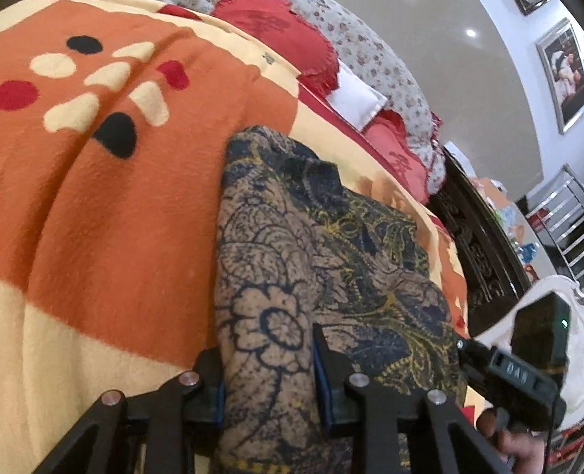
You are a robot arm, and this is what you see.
Which sits in front relative to the camera, the point at [53, 251] or the point at [114, 234]? The point at [53, 251]
Can you tell how far the point at [165, 150] is from the camera? Report lengths in m. About 0.130 meters
Tell me how far into the scene the point at [493, 237] sits, measured from the camera. Report lengths in m. About 0.943 meters
Camera distance of the point at [134, 415]? Report lengths in m. About 0.054 meters
